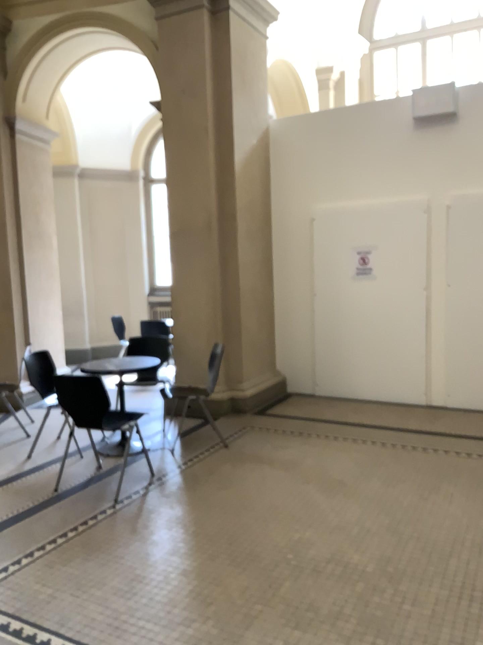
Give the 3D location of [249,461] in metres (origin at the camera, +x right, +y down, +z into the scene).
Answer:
(0.05, 1.07, 4.15)

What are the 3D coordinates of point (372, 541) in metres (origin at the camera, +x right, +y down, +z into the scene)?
(0.69, 1.17, 2.88)

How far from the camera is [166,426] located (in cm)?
452

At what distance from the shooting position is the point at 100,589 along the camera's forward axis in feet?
8.27

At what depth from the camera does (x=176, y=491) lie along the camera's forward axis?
363 centimetres

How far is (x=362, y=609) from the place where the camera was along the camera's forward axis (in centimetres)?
232

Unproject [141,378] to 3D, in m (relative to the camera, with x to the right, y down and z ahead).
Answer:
(-0.83, 0.47, 4.45)

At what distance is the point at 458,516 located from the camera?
3.15 meters

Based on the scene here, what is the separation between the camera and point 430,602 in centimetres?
235

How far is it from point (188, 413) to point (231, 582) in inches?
98.4

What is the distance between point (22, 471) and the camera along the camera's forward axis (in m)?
4.11

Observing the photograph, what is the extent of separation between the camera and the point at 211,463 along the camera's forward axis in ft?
13.5

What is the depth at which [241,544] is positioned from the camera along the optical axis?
2.90m

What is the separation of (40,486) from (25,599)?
143cm

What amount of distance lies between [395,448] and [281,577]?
203 centimetres
